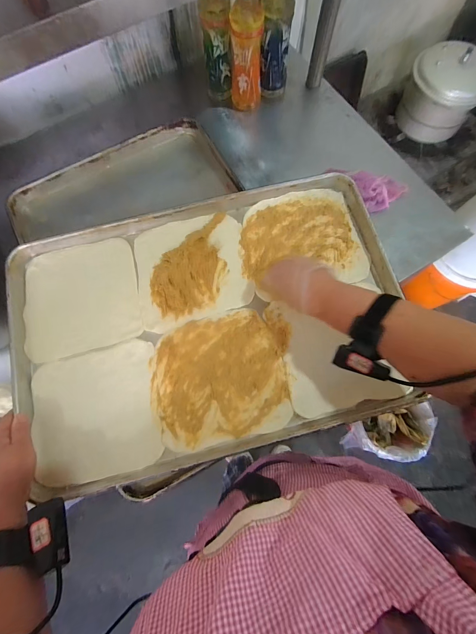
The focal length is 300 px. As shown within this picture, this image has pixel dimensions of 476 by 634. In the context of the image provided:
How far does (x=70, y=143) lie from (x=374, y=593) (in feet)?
3.189

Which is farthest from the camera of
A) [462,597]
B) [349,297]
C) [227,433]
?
[227,433]

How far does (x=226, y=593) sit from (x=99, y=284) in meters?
0.447

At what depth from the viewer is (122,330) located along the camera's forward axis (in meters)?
0.476

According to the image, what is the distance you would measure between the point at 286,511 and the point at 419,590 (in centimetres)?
12.1

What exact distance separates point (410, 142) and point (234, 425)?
4.446ft

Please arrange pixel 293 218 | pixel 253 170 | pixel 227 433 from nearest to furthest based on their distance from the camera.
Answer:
pixel 227 433 < pixel 293 218 < pixel 253 170

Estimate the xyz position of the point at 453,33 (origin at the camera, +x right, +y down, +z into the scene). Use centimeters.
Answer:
(89.9, -118.0, 127.4)

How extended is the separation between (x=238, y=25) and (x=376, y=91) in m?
1.049

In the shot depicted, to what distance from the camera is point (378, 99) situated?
52.76 inches

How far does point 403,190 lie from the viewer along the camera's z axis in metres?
0.663

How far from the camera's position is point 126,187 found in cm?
60.4

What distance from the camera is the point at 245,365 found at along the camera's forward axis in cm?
45.5

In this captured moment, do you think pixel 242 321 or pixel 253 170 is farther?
pixel 253 170

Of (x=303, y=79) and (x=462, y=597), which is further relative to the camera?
(x=303, y=79)

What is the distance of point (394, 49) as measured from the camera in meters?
1.171

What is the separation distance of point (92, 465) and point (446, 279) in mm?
1243

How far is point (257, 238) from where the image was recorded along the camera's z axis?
1.698ft

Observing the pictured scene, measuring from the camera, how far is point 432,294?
116.3 centimetres

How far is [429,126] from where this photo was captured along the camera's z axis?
1.136 meters

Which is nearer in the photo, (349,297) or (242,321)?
(349,297)

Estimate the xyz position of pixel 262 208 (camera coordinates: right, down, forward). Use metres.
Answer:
(0.044, -0.192, 0.532)

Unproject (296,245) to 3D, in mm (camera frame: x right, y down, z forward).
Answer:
(101, -122, 512)
